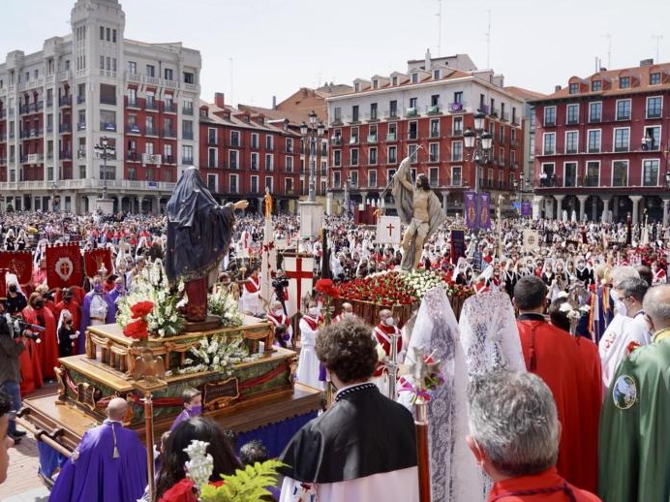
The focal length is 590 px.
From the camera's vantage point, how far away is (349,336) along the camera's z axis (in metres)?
3.18

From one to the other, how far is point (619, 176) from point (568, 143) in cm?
513

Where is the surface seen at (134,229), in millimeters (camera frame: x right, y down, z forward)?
(-9927, -1086, 29546)

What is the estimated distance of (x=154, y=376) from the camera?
5.85 metres

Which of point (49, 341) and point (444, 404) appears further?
point (49, 341)

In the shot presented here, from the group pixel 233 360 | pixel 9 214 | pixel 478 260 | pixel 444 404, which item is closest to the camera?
pixel 444 404

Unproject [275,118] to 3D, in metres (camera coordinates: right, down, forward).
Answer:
(-7.11, -15.91, 70.71)

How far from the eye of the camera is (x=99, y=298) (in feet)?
35.3

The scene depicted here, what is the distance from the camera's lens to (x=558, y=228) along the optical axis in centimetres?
3407

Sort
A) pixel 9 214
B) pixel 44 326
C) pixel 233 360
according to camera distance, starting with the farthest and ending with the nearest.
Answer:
1. pixel 9 214
2. pixel 44 326
3. pixel 233 360

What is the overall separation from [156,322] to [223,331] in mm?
734

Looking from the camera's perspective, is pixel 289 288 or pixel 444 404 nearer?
pixel 444 404

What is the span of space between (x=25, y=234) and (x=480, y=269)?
20.2 meters

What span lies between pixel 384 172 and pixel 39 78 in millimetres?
33965

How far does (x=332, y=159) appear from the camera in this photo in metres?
63.8

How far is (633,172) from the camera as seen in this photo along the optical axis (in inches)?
1814

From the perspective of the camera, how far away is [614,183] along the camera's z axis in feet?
154

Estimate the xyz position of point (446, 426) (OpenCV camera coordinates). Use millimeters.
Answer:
(723, 1133, 3751)

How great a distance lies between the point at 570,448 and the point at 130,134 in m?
55.8

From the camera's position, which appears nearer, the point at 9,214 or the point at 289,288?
the point at 289,288

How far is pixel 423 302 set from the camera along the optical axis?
3.78 m

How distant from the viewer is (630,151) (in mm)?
46009

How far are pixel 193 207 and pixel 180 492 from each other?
14.4 feet
